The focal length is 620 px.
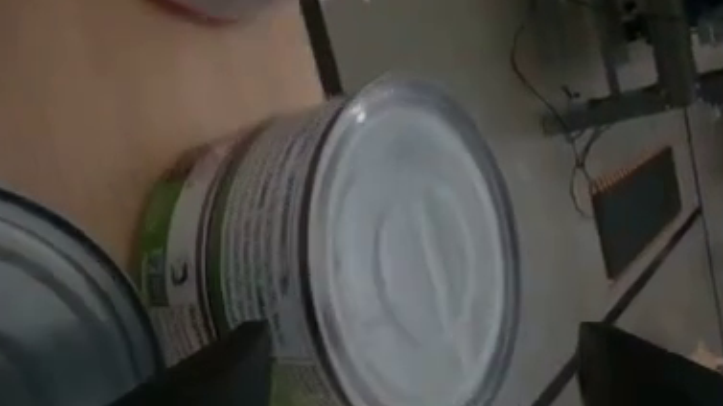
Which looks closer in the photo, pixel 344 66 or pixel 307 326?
pixel 307 326

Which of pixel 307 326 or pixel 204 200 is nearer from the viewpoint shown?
pixel 307 326

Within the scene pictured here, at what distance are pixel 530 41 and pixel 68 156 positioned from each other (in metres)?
2.401

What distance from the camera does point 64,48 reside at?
14.7cm

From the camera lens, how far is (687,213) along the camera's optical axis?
3685 millimetres

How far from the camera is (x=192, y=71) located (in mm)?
174

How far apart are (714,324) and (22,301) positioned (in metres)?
4.400

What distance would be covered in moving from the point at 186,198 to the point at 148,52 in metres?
0.048

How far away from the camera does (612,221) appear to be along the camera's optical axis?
2.774 metres

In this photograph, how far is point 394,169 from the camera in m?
0.130

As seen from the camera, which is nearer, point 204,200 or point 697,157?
point 204,200

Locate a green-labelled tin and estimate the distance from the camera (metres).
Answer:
(361,257), 0.120 metres

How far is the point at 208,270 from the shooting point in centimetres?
12.8

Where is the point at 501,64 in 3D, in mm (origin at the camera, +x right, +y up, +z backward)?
(476, 470, -2171)

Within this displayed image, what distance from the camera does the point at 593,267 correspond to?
2556 mm

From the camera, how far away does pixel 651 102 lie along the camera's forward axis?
7.603ft

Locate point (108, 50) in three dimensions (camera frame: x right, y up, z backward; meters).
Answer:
(-0.062, 0.037, -0.156)

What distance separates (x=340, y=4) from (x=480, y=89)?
0.644 m
